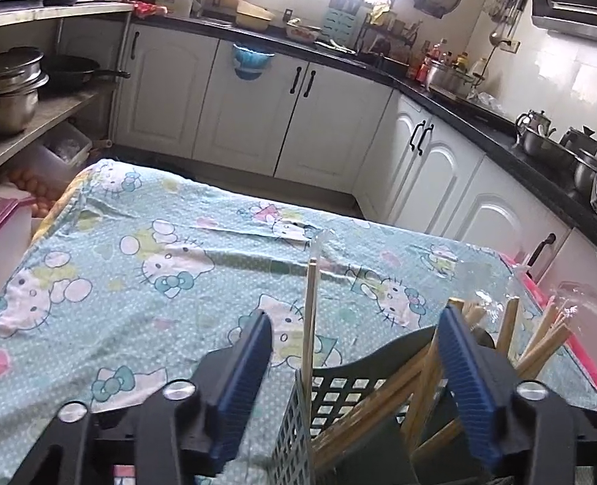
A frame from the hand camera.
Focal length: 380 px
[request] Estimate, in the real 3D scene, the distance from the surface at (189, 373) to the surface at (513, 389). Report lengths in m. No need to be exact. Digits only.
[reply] 0.28
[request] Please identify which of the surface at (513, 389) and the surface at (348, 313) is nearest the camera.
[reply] surface at (513, 389)
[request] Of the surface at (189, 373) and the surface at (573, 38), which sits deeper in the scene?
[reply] surface at (573, 38)
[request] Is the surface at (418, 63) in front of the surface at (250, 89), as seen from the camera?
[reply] No.
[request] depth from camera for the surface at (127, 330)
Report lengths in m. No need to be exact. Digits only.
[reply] 0.32
